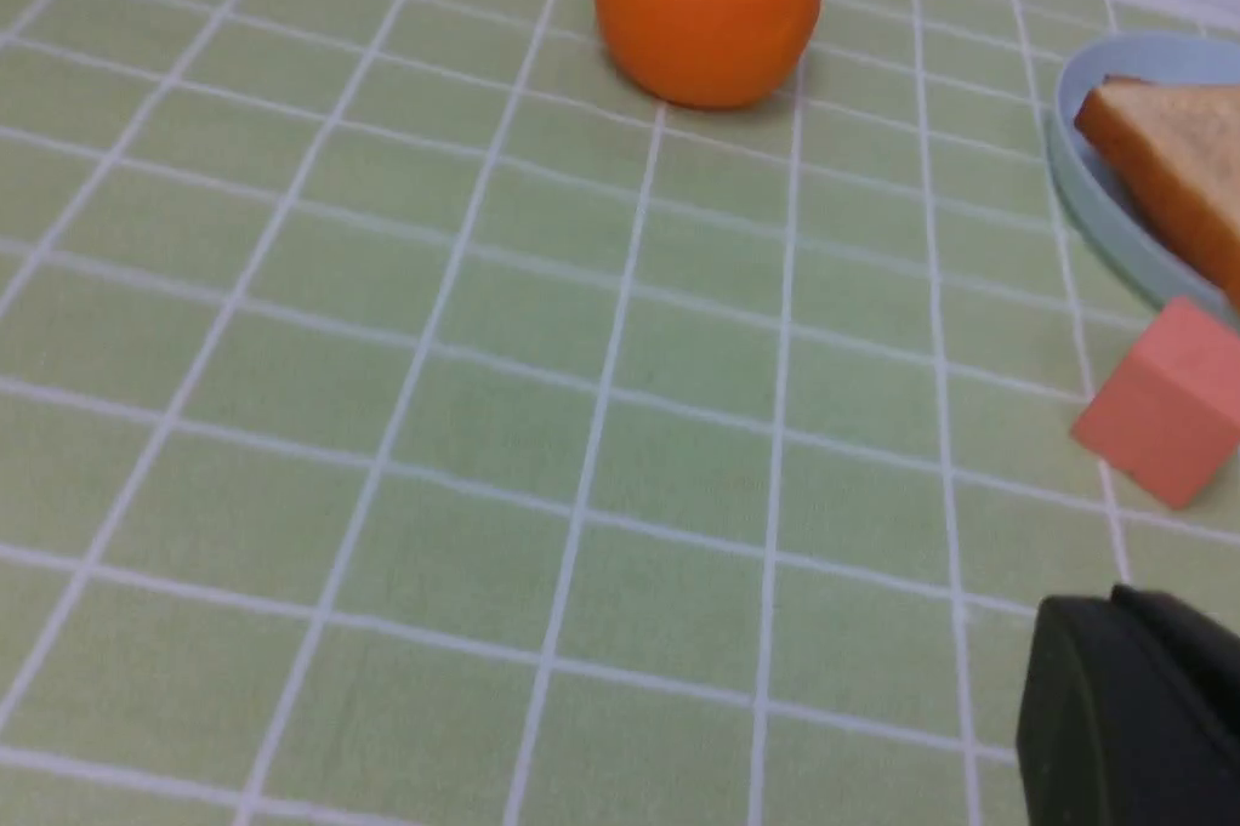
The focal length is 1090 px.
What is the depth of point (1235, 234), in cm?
33.0
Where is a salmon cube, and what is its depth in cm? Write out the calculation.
Pixel: (1173, 400)
Opposite edges: (1128, 474), (1235, 331)
Apparent size = sqrt((1235 - 1128)^2 + (474 - 331)^2) = 179 px
True size: about 4.7 cm
Depth = focal length * true size / apparent size = 1090 * 4.7 / 179 = 28.6 cm
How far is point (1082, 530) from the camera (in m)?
0.287
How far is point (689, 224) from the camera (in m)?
0.332
